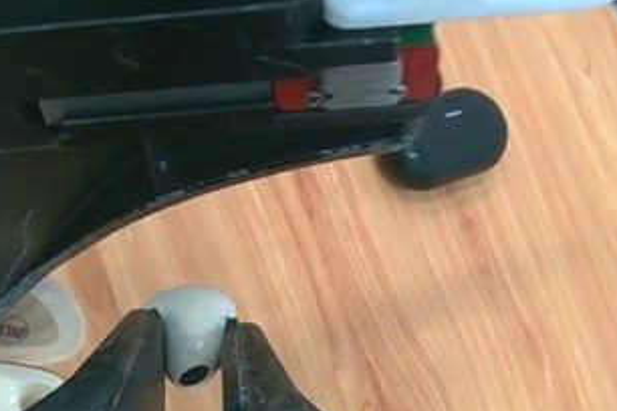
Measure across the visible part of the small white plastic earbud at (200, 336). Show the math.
Actual size ≈ 1.6 cm
Opposite edges: (186, 286), (211, 376)
Size in pixels = √((211 - 186)² + (376 - 286)²) = 93 px
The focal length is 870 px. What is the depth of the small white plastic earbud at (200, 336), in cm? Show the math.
Distance from the camera = focal length × actual size / size in pixels = 870 × 1.6 / 93 = 15.0 cm
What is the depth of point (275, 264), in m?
0.347
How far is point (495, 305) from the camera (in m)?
0.388
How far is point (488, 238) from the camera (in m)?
0.396
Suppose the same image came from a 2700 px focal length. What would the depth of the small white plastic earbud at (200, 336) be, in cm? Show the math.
Distance from the camera = focal length × actual size / size in pixels = 2700 × 1.6 / 93 = 46.5 cm
